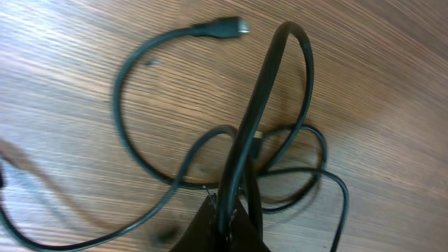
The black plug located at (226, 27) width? A grasp on the black plug located at (226, 27) requires a jaw opening of about 0.015 m.
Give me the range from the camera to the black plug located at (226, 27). The black plug located at (226, 27) sits 0.176 m from the camera.
